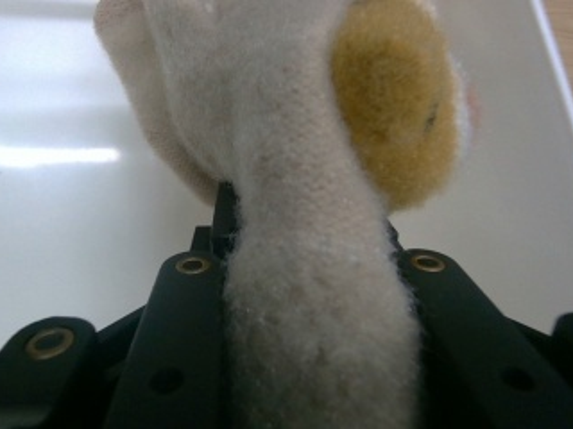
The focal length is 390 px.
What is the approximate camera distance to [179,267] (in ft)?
0.258

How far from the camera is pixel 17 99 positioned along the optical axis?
0.152 meters

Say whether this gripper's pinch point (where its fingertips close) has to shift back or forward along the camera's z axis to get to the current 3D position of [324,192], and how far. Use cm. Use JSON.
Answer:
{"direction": "back", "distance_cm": 3.5}

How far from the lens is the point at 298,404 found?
0.198 feet

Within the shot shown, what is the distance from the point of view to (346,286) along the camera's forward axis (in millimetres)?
67

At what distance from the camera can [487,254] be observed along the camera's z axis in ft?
0.735

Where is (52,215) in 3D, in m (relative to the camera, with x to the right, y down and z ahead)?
(-0.093, 0.000, 0.148)

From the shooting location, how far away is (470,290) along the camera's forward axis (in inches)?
2.88

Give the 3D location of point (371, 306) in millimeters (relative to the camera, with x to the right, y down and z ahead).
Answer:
(14, 15, 66)

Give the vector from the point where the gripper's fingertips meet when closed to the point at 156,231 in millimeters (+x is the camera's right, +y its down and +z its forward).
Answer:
(-52, 12, 54)

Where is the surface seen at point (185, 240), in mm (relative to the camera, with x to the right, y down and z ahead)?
(-44, 11, 165)

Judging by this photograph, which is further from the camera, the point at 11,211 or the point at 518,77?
the point at 518,77

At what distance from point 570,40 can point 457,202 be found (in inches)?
7.17

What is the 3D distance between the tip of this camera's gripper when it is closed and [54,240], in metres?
0.097

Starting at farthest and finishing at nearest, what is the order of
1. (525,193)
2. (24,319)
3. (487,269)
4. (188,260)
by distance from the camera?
(525,193) → (487,269) → (24,319) → (188,260)

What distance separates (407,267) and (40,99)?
15.9cm

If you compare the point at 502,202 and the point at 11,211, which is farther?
the point at 502,202

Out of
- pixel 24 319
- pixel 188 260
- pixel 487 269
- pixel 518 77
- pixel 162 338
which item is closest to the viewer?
pixel 162 338

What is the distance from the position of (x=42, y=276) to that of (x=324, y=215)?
0.409ft

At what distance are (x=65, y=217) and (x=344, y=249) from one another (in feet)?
0.415

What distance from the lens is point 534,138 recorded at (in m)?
0.261

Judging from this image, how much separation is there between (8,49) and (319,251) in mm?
167

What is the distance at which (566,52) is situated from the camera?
0.967ft

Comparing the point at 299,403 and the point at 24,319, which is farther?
the point at 24,319

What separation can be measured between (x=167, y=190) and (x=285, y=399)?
0.407 feet

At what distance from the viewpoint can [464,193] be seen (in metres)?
0.228

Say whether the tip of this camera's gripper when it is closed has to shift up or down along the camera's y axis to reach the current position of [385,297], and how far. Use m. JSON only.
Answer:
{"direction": "down", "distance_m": 0.019}
